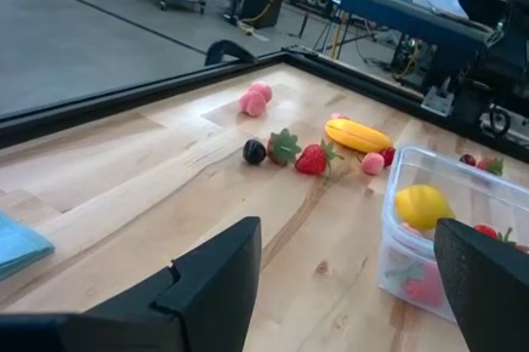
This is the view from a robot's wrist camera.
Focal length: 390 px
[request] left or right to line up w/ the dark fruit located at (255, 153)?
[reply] The dark fruit located at (255, 153) lies to the gripper's left.
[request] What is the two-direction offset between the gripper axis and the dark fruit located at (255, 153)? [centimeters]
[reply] The alignment correction needed for the dark fruit located at (255, 153) in the gripper's own frame is 7.6 cm left and 8.0 cm down.
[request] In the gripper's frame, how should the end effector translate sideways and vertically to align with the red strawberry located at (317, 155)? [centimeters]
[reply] The sideways and vertical offset from the gripper's axis to the red strawberry located at (317, 155) is 0.8 cm left and 8.7 cm down.
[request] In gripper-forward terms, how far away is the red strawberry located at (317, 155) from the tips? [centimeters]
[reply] Projected onto the approach axis, the distance from the fingertips to the red strawberry located at (317, 155) comes to 33.0 cm.
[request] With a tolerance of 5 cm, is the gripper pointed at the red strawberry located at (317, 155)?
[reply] no
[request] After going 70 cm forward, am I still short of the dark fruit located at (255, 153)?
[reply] no
